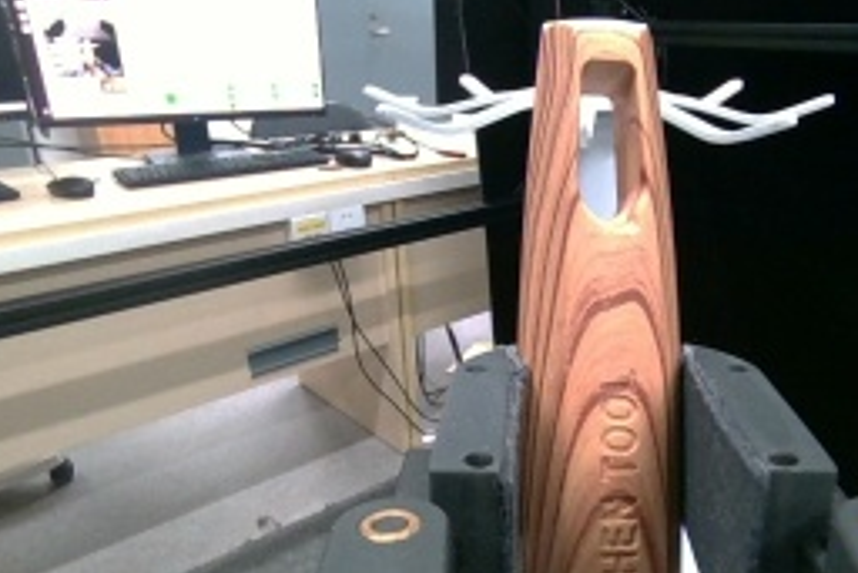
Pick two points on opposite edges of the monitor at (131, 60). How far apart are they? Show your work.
Actual span: about 62.4 cm
Endpoints: (25, 60), (320, 60)
Span in the image = 320 - 25 = 295 px
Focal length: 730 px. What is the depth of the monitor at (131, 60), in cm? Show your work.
Depth = focal length * actual span / span in the image = 730 * 62.4 / 295 = 154.4 cm
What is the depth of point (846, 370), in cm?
127.0
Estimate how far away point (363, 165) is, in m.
1.689
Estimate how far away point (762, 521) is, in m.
0.077
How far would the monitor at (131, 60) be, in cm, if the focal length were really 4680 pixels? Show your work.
Depth = focal length * actual span / span in the image = 4680 * 62.4 / 295 = 989.9 cm
